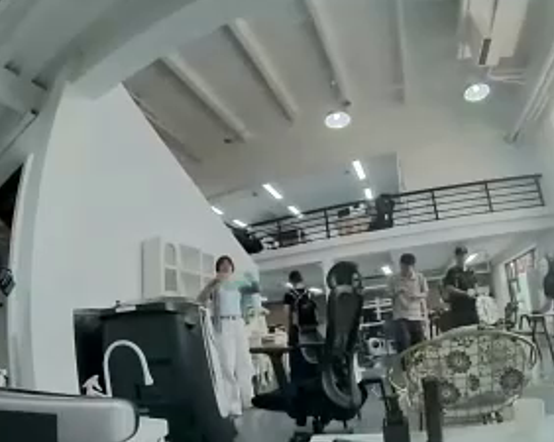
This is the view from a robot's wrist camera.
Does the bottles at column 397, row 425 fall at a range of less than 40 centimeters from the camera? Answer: No.
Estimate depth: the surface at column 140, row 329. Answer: 152.7 centimeters.
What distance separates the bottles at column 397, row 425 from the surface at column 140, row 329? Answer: 142.9 centimeters.
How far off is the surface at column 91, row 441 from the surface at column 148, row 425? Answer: 112.1 centimeters.
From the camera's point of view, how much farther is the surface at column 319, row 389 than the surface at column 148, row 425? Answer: 33.6 centimeters.
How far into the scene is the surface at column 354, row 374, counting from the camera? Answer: 135.0 centimeters.
